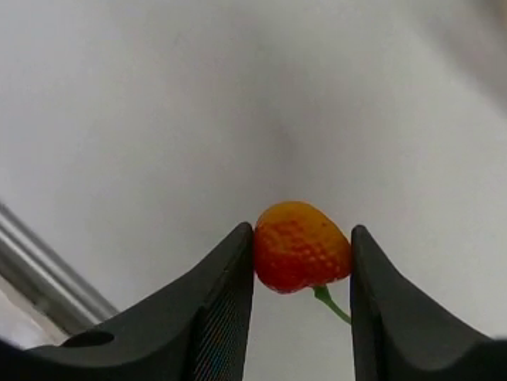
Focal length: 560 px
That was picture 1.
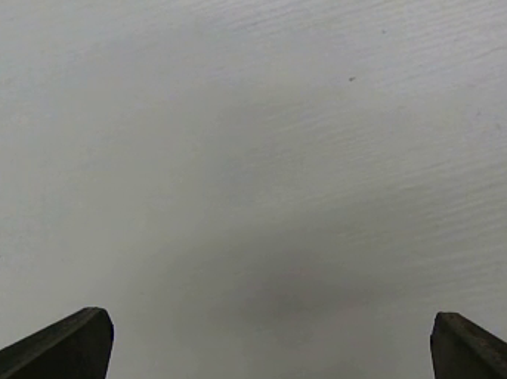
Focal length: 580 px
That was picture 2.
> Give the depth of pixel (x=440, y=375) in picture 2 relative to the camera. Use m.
The camera is 0.135 m from pixel (x=440, y=375) in picture 2.
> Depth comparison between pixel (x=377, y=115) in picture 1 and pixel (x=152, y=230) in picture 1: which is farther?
Pixel (x=152, y=230) in picture 1 is the farther one.
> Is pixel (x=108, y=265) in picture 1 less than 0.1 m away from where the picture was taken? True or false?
False
